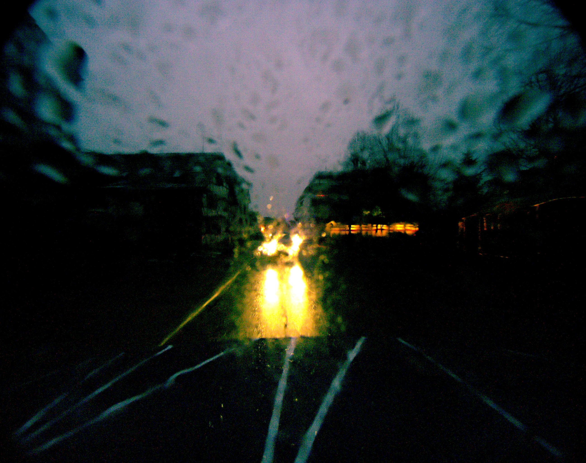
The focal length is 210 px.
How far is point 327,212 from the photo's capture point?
4079 centimetres

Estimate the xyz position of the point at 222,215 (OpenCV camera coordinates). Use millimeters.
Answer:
(-7100, -1800, 20348)

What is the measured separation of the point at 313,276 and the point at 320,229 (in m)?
33.6

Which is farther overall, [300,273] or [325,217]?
[325,217]

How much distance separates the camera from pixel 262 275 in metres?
8.10

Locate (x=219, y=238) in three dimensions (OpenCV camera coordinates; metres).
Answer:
(-7.09, 0.44, 19.64)

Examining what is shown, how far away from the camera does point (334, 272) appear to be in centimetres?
850

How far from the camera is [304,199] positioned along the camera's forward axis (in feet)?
163

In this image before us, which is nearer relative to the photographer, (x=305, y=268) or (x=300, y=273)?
(x=300, y=273)

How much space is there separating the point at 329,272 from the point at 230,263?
5.65 metres

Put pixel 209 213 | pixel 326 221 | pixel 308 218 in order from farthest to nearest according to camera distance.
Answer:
pixel 308 218, pixel 326 221, pixel 209 213

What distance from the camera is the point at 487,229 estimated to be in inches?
358

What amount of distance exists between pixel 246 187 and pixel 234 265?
2171 centimetres

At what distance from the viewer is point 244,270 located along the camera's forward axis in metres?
9.26

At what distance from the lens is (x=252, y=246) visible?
78.8ft

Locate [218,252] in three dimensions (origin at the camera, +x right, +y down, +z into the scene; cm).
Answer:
(-544, 133, 1486)

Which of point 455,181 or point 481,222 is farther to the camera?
point 455,181

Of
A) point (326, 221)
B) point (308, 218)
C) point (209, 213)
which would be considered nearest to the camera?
point (209, 213)

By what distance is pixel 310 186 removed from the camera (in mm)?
40164

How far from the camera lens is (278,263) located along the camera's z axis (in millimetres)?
11234

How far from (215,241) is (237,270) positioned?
10220 mm

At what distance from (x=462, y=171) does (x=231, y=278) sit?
716 inches

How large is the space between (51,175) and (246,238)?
2232 centimetres
